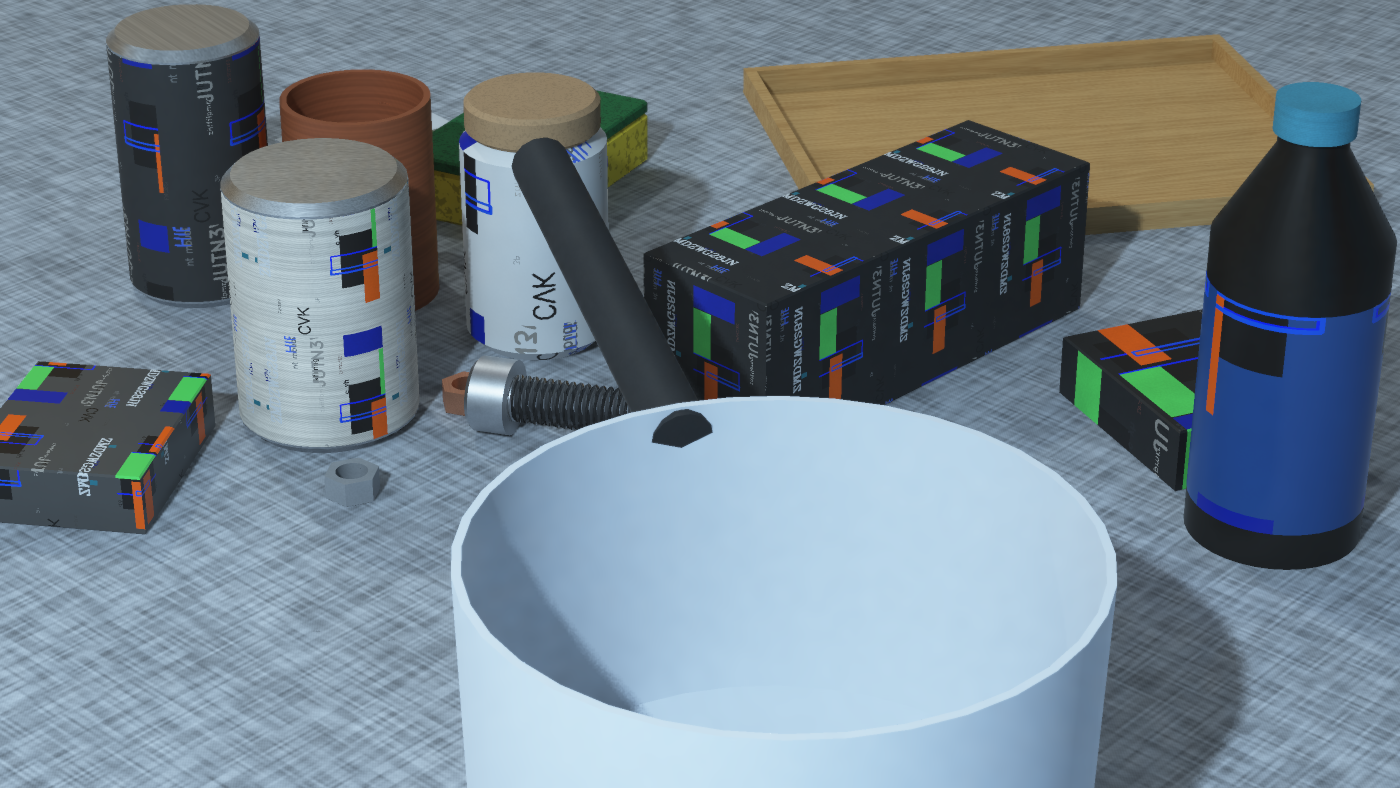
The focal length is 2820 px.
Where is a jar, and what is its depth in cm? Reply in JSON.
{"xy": [502, 223], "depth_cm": 118.1}
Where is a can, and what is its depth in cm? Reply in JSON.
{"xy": [182, 141], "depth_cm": 121.8}
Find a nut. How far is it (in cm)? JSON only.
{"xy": [352, 482], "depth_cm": 109.9}
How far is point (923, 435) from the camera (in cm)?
92.7
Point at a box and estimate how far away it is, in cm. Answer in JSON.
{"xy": [99, 444], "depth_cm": 109.4}
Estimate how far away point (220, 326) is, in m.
1.24
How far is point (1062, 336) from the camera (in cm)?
123.6
